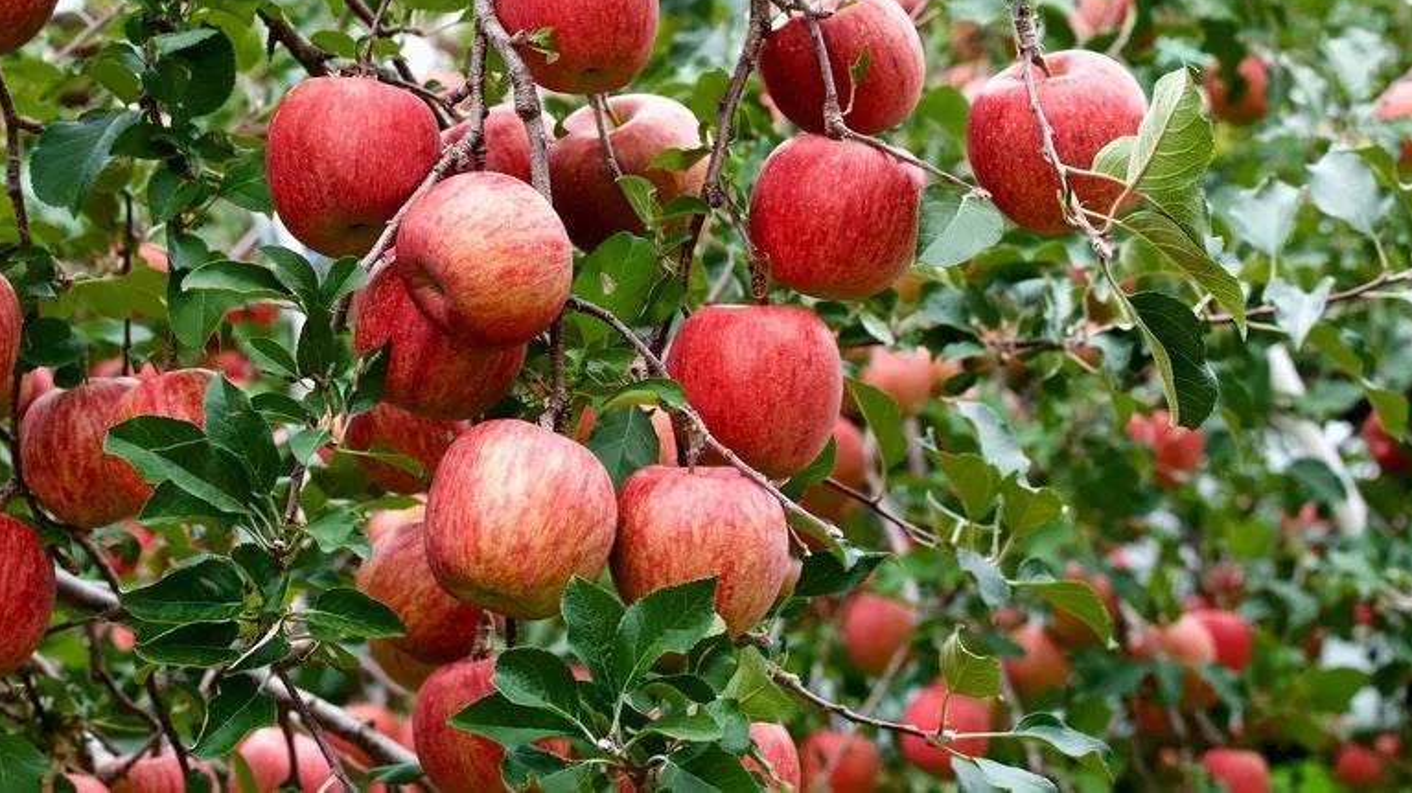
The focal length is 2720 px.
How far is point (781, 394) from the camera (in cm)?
127.9
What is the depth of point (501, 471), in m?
1.144
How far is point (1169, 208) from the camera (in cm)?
124.1
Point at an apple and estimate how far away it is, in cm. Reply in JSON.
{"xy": [518, 519], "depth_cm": 113.3}
